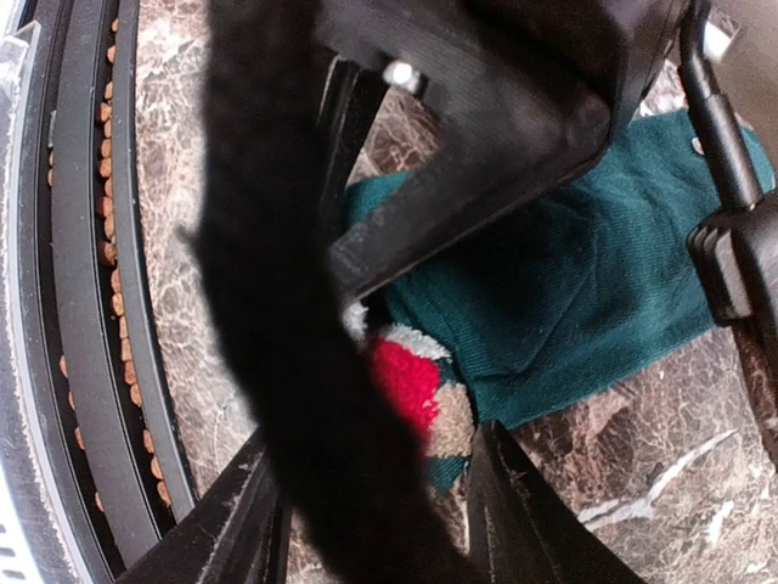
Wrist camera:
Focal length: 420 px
how far do I still have to push forward to be even with the dark teal fabric sock at pixel (574, 291) 4.1 cm.
Right or left: which way to slide the gripper toward the dark teal fabric sock at pixel (574, 291)? Right.
